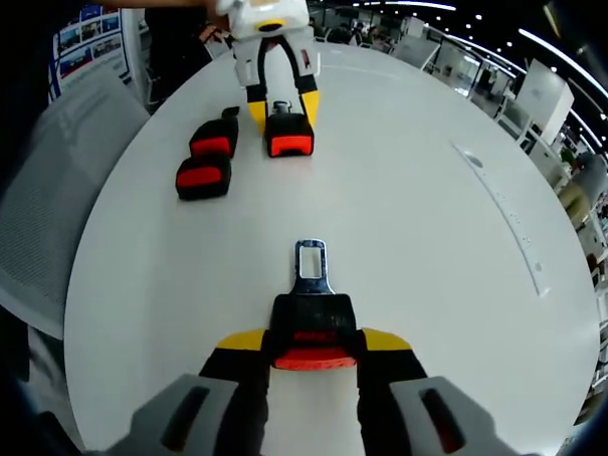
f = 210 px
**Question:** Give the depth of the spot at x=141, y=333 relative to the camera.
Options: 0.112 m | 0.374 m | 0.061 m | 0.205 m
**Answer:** 0.112 m

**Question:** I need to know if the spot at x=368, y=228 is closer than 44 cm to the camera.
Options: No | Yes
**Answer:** Yes

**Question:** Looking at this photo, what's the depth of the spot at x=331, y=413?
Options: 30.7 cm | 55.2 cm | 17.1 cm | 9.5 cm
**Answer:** 9.5 cm

